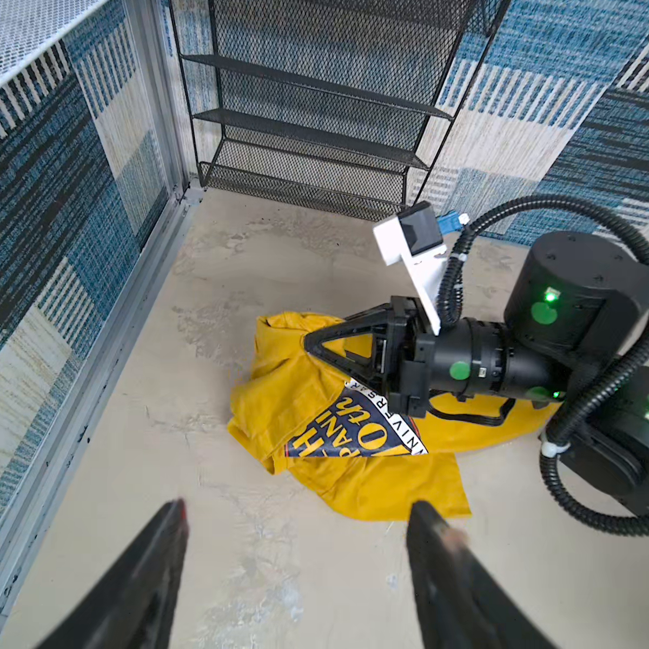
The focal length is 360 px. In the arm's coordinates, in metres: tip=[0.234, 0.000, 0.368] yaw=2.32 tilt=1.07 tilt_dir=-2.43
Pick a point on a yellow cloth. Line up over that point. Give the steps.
Yellow cloth: pixel (296, 390)
Where the gripper would land: (266, 567)
Offset right in the image ≈ 0.025 m
Offset up in the image ≈ 0.154 m
Image right, in the arm's axes = (cos(yaw), sin(yaw)) = (cos(2.32), sin(2.32)) = (-0.681, 0.732)
Image up, in the arm's axes = (-sin(yaw), cos(yaw)) = (-0.732, -0.681)
Move = offset right × image right + offset up × image up = 0.025 × (-0.681, 0.732) + 0.154 × (-0.732, -0.681) = (-0.130, -0.087) m
New position = tip + move = (0.234, 0.000) + (-0.130, -0.087) = (0.104, -0.087) m
Length of the move = √((-0.130)² + (-0.087)²) = 0.156 m
Lined up already (within 0.02 m)? 0.156 ≥ 0.02, so no
